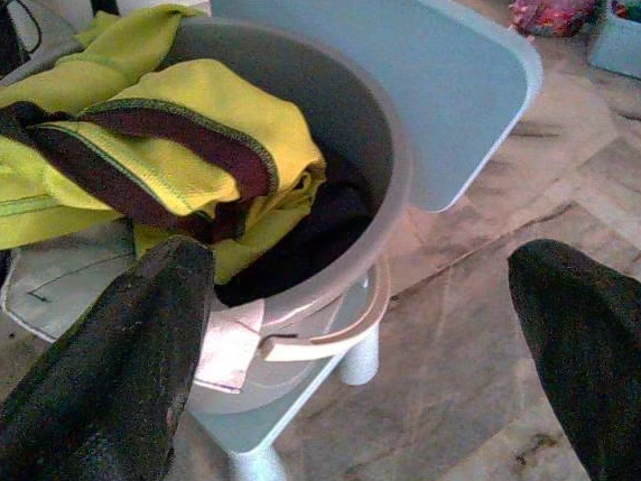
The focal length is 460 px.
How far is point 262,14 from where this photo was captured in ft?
1.566

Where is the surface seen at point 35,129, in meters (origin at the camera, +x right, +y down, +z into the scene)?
(-0.146, -0.057, 0.232)

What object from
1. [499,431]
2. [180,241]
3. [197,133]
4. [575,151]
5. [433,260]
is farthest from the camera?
[575,151]

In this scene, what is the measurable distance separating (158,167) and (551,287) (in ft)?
0.731

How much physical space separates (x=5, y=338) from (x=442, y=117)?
89.7 centimetres

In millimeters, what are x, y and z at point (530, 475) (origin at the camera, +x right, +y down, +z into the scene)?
(356, 398, 764)

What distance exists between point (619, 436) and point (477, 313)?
36.22 inches

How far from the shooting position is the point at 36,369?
62mm

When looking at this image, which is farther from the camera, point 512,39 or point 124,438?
point 512,39

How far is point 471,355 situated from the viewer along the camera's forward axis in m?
0.879

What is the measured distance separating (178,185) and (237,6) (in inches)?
13.07

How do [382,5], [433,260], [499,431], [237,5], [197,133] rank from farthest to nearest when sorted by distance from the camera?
[433,260]
[499,431]
[237,5]
[382,5]
[197,133]

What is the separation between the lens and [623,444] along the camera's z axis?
66mm

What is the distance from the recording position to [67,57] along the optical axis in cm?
33.5

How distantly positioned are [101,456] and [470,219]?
109.2 cm

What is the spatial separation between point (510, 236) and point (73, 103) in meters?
0.976

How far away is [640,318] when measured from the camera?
0.217ft

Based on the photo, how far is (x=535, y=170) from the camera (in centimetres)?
118.5

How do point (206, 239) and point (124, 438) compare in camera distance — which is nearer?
point (124, 438)

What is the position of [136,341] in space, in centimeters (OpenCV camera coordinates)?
(-2.7, 1.5, 6.7)

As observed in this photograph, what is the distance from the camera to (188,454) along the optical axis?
2.473ft

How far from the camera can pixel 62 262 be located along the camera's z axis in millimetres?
263

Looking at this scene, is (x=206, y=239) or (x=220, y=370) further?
(x=206, y=239)
